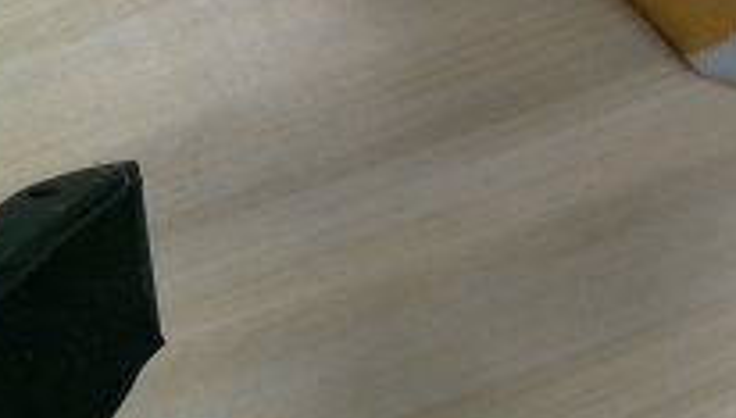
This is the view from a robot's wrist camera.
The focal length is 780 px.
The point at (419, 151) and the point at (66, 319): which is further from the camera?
The point at (419, 151).
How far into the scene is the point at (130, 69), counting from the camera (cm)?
14.2 cm.
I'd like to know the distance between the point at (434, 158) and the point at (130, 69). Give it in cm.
5.6 cm.
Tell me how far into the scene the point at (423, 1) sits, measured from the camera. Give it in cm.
13.5 cm.
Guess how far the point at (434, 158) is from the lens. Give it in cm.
13.3 cm.
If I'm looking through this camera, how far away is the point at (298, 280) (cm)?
13.5 cm.
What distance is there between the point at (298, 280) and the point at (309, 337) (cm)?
1.0 cm.
